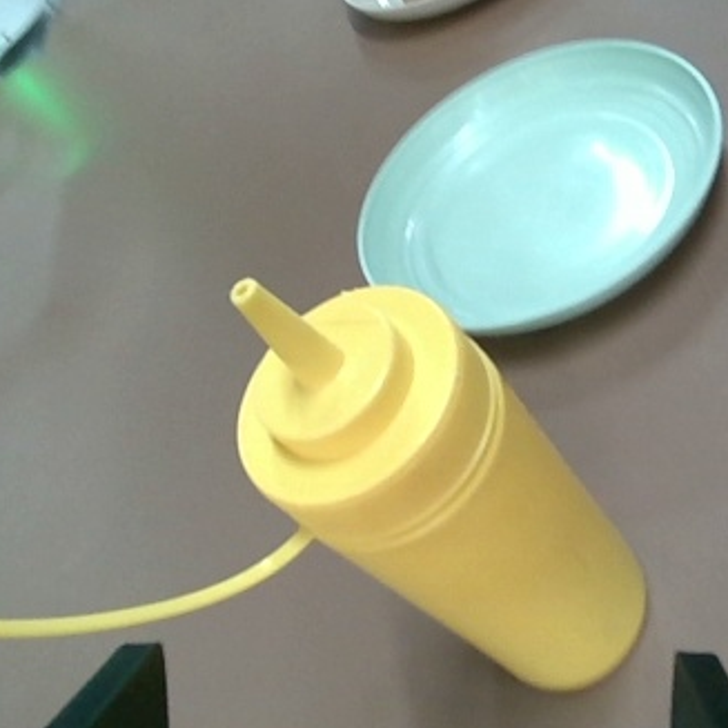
The fingertips would come level with the yellow squeeze bottle located at [446, 497] after a forward move of 36 mm.
Aiming the tool tip at the yellow squeeze bottle located at [446, 497] without moving forward requires 3 mm right and 23 mm up.
